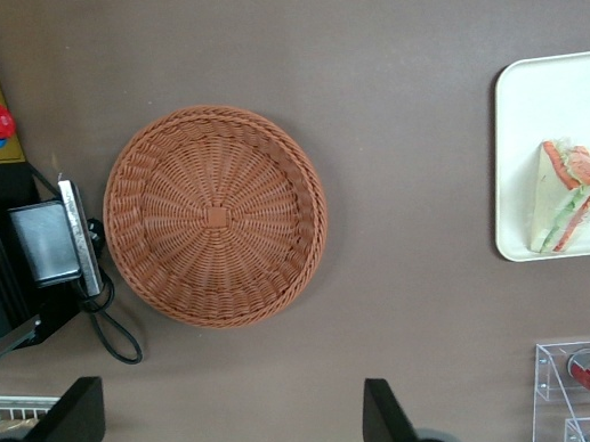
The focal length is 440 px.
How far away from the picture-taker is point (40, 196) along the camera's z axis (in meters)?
0.614

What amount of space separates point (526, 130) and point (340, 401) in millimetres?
468

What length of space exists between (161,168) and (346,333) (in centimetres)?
35.7

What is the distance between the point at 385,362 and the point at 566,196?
12.98 inches

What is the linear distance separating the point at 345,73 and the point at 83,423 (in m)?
0.543

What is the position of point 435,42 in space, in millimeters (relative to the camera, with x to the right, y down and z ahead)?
(178, -226, 583)

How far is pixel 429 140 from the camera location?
60.6cm

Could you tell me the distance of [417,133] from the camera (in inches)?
23.77

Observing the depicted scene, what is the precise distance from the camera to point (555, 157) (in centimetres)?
58.0

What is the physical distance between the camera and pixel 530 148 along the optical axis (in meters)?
0.607

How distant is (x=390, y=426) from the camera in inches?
4.52

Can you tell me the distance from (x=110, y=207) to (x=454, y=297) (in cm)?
49.4

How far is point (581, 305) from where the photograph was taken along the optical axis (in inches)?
25.56

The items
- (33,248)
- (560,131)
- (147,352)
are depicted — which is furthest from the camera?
(147,352)

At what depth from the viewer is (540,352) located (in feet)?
2.168

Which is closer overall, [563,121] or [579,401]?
[563,121]

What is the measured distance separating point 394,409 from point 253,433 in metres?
0.641

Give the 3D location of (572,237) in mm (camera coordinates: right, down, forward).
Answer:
(353, 22, 582)

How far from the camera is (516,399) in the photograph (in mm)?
676

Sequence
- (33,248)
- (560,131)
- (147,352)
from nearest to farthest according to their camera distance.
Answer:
1. (33,248)
2. (560,131)
3. (147,352)

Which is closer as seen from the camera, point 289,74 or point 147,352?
point 289,74

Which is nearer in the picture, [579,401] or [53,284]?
[53,284]

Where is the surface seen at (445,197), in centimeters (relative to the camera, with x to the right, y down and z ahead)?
(20.5, -3.1, 62.0)
